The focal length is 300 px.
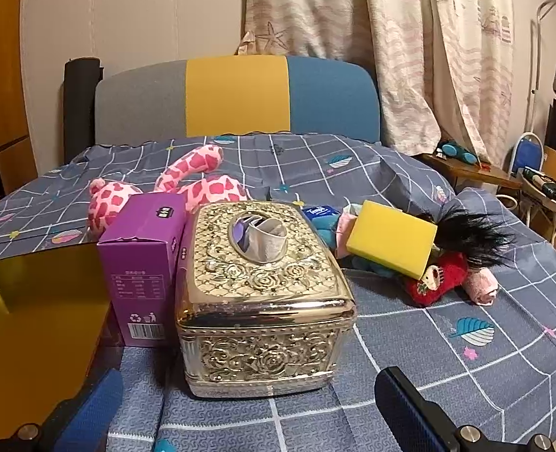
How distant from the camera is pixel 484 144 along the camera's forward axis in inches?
51.94

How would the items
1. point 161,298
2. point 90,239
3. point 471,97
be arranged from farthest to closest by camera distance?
point 471,97 → point 90,239 → point 161,298

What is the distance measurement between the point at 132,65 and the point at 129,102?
29.9cm

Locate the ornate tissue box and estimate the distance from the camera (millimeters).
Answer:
[262, 288], 185 millimeters

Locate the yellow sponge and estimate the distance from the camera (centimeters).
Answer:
(390, 239), 34.7 centimeters

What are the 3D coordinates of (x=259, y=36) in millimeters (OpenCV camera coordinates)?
(-55, -839, 1136)

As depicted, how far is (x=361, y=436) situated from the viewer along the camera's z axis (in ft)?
0.608

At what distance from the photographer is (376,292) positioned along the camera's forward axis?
0.356m

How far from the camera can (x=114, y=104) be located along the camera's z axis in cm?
99.3

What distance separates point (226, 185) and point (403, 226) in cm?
21.7

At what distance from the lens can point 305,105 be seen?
1.081 metres

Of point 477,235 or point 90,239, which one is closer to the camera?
point 477,235

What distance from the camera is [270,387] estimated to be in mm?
204

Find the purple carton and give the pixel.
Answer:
[142, 254]

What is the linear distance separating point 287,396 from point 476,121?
163.7cm

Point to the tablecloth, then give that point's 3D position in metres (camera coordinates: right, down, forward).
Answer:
(422, 342), at (0.159, 0.117, 0.282)

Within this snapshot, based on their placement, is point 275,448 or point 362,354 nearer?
point 275,448

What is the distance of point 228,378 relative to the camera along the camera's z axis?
19.4 cm

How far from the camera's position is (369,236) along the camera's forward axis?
0.355m

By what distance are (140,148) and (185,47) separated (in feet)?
1.964

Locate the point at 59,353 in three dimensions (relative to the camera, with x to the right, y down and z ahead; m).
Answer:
(-0.252, 0.138, 0.259)
